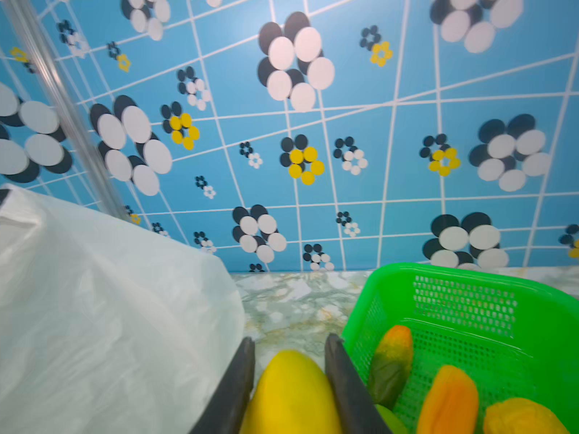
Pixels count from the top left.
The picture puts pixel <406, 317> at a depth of 44.8 cm.
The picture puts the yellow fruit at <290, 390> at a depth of 7.2 cm.
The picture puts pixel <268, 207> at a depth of 64.6 cm.
